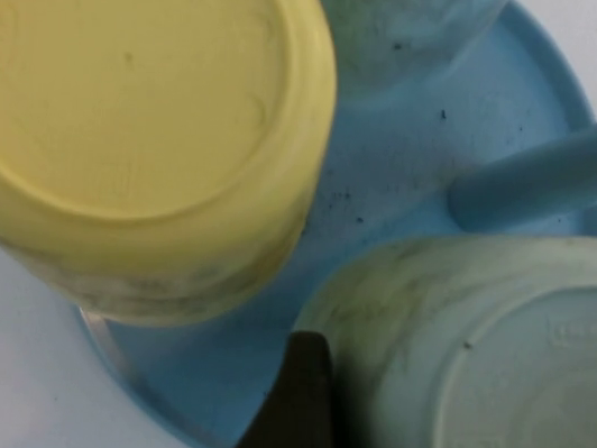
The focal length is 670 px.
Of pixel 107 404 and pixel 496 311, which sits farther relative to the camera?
pixel 107 404

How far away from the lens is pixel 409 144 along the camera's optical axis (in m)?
0.241

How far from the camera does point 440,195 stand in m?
0.241

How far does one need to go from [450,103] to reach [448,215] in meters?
0.041

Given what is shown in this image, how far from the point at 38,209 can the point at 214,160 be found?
23 millimetres

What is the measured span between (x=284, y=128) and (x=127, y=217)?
0.078 ft

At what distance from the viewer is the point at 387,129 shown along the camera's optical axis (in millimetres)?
241

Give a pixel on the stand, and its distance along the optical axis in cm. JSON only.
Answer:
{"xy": [405, 162], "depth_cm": 24.0}

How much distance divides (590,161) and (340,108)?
94 mm

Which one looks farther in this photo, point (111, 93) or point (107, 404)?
point (107, 404)

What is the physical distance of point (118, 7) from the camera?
88mm

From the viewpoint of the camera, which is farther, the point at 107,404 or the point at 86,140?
the point at 107,404

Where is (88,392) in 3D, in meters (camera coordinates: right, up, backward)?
(-0.068, -0.055, -0.219)

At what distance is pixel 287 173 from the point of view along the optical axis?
0.092 metres

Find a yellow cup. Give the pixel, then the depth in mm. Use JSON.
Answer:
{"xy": [124, 83], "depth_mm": 87}

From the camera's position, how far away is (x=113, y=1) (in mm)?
88

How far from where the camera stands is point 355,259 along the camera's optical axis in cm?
21.7

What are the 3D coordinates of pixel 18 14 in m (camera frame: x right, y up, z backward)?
(-0.036, 0.027, -0.086)

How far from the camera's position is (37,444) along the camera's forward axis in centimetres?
21.5
